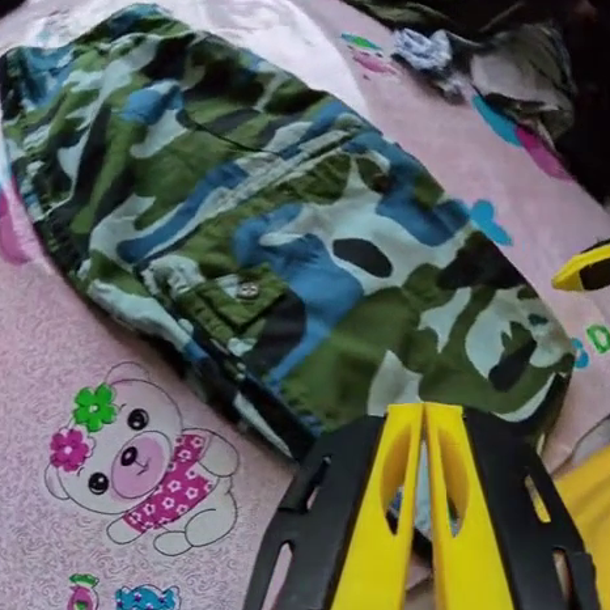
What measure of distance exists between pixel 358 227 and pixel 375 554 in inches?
13.05

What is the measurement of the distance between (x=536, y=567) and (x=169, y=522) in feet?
0.93

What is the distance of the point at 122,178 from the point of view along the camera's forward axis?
33.9 cm

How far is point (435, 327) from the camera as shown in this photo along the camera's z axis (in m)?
0.34

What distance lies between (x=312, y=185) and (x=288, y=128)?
0.269ft

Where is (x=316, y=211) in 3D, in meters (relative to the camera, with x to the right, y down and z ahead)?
(0.008, -0.090, 0.360)

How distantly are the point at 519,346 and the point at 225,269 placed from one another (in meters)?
0.31

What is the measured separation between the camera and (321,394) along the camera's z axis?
0.27 meters

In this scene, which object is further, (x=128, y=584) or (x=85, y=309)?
(x=85, y=309)

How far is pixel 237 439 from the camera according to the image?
29.3 centimetres

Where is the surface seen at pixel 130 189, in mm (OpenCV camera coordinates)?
(-169, -116, 343)

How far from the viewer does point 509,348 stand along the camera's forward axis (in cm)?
35.3

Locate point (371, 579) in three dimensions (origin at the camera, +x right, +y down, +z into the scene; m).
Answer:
(0.010, 0.053, 0.057)

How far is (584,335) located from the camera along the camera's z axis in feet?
1.43

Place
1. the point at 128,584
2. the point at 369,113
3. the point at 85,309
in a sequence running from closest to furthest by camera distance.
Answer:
1. the point at 128,584
2. the point at 85,309
3. the point at 369,113

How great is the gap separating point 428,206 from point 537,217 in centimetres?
28.2

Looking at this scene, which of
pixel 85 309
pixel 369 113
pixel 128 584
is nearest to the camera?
pixel 128 584

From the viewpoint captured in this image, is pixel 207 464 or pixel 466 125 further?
pixel 466 125

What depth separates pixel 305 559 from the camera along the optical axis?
0.06 m

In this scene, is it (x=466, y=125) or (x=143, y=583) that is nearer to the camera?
(x=143, y=583)

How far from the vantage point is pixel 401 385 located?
0.29 metres

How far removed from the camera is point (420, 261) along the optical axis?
371 mm

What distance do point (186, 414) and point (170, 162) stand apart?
0.24 meters
